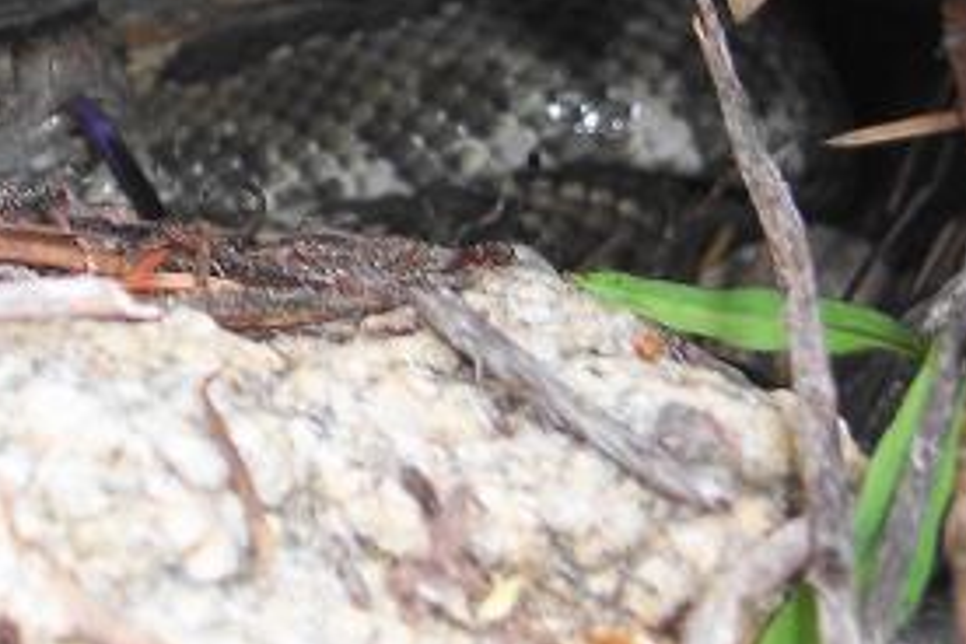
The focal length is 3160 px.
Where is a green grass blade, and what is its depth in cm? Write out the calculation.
Pixel: (747, 316)
Edges: (579, 281), (922, 344)
Size in the image = √((922 − 579)² + (344 − 281)²) = 349 px
Actual size ≈ 5.8 cm
Depth = focal length × actual size ÷ size in the image = 3160 × 5.8 ÷ 349 = 52.5 cm
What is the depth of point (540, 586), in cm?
46.8
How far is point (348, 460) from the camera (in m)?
0.470
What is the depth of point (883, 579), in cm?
46.4
